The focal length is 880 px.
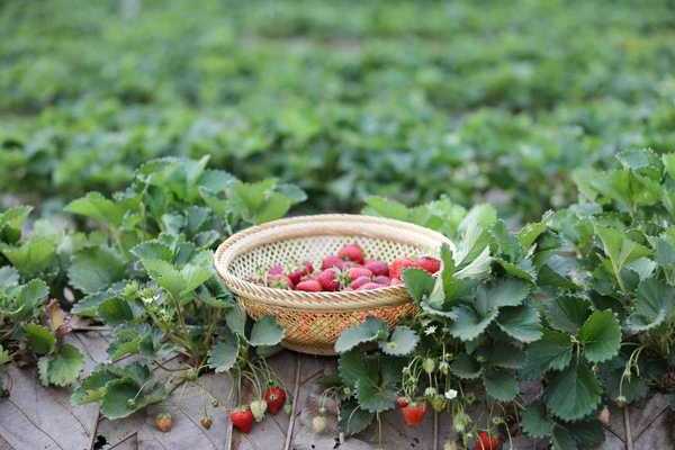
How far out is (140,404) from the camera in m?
2.34

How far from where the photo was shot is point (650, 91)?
6.47 metres

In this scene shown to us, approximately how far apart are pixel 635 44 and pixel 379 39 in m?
3.06

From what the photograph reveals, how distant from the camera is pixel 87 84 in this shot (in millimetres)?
7281

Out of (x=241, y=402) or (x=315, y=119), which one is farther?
(x=315, y=119)

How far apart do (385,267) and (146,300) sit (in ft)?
2.34

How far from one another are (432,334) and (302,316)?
351mm

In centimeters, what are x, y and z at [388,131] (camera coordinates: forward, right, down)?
(464, 27, -50)

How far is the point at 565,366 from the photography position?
87.3 inches

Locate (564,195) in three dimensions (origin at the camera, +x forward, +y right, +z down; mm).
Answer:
(4250, 1101, -145)

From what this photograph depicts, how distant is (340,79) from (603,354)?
224 inches

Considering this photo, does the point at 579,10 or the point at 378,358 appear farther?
the point at 579,10

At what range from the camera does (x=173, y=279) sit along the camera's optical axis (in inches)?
90.8

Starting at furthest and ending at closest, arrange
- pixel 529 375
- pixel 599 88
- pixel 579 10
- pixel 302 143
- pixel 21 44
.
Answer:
pixel 579 10 > pixel 21 44 > pixel 599 88 > pixel 302 143 > pixel 529 375

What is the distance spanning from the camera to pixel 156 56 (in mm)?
8039

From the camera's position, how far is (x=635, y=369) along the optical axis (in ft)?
7.72

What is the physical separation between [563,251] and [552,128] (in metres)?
2.34

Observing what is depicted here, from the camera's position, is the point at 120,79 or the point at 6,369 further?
the point at 120,79

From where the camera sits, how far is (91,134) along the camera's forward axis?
468cm

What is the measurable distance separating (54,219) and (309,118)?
4.60ft

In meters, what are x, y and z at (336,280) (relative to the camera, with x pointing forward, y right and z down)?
(2.49, 0.00, 0.16)

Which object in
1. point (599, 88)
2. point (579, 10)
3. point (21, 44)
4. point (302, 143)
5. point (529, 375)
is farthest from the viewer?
point (579, 10)

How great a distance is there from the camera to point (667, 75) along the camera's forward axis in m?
6.43
